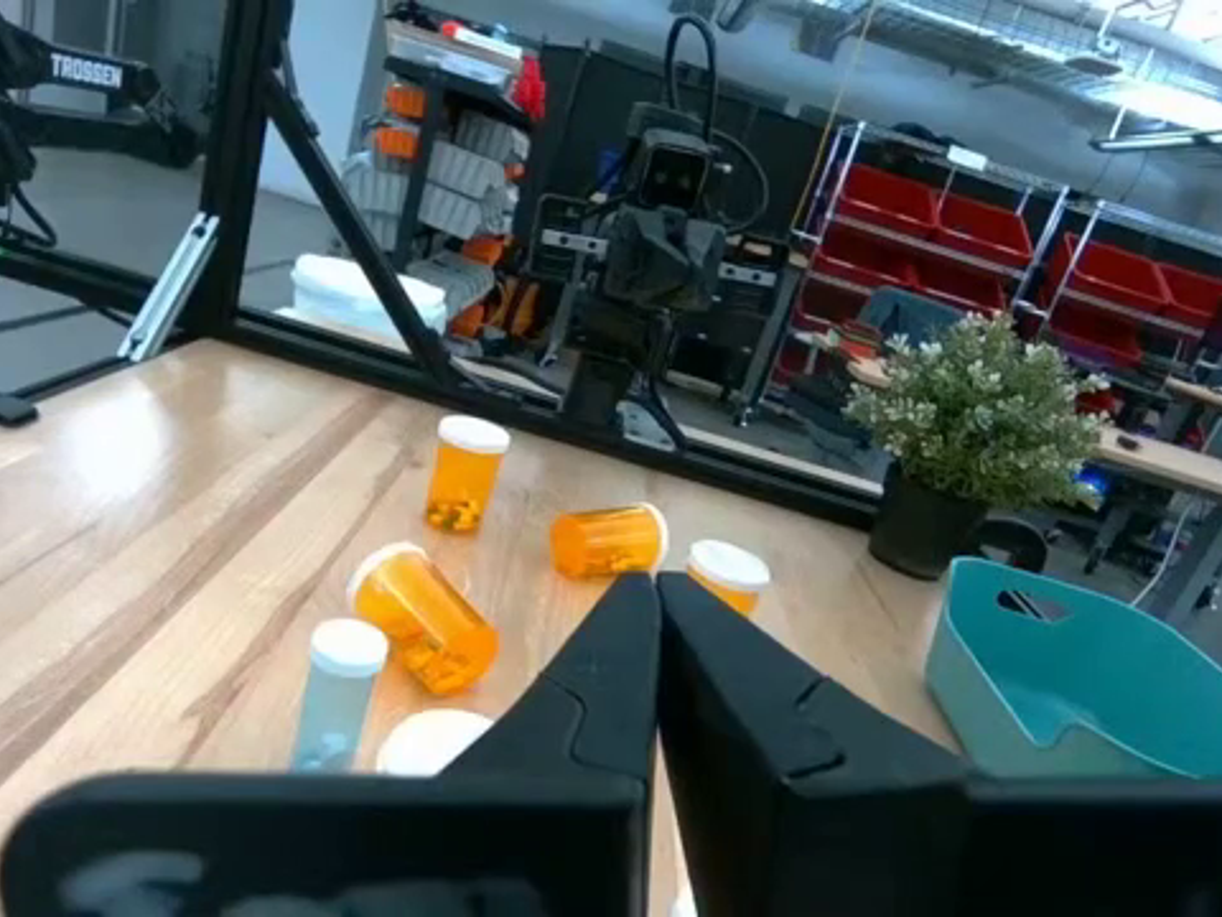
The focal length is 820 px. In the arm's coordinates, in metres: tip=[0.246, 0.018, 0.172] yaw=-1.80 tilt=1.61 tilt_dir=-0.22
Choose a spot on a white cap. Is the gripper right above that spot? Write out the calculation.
White cap: pixel (347, 640)
Spot straight below the gripper: below the image
Offset right in the image ≈ -0.058 m
Offset up in the image ≈ 0.158 m
Image right, in the arm's axes = (cos(yaw), sin(yaw)) = (cos(-1.80), sin(-1.80)) = (-0.227, -0.974)
Image up, in the arm's axes = (-sin(yaw), cos(yaw)) = (0.974, -0.227)
Move = offset right × image right + offset up × image up = -0.058 × (-0.227, -0.974) + 0.158 × (0.974, -0.227) = (0.167, 0.021) m
Target = tip + move = (0.246, 0.018) + (0.167, 0.021) = (0.413, 0.039) m
Length of the move = √(0.167² + 0.021²) = 0.168 m
Lined up (within 0.02 m)? 0.168 ≥ 0.02, so no
